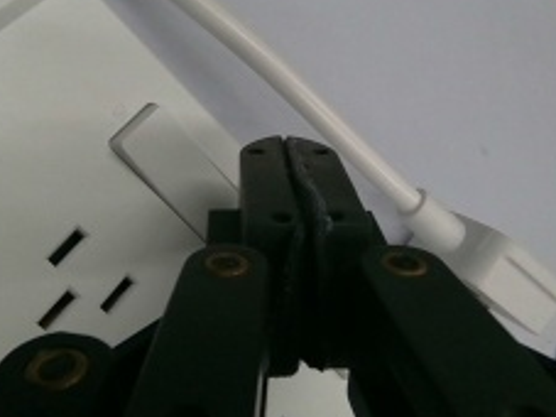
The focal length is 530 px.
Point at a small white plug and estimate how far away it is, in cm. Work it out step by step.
Position in the image: (493, 266)
Edges: (417, 211), (552, 312)
Span in pixels = sqrt((552 - 417)**2 + (312 - 211)**2) = 169 px
Actual span ~ 4.7 cm
Depth = focal length * actual span / span in pixels = 530 * 4.7 / 169 = 14.7 cm
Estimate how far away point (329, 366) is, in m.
0.081
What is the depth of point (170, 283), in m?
0.104
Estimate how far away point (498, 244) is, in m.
0.139
